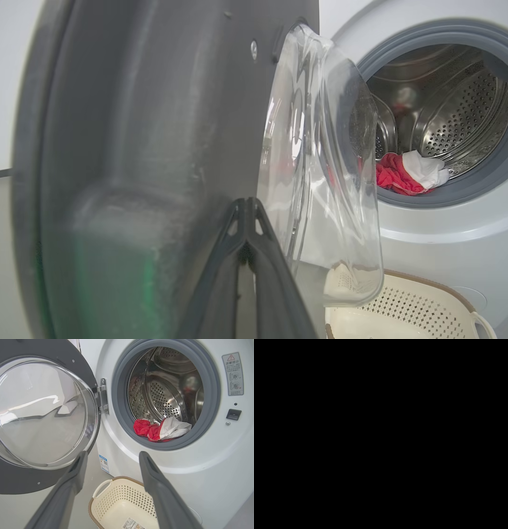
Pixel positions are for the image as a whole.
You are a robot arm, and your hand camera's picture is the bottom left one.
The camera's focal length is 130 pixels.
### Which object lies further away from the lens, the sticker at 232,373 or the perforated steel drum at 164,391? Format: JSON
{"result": "perforated steel drum"}

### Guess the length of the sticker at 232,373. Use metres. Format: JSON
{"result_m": 0.082}

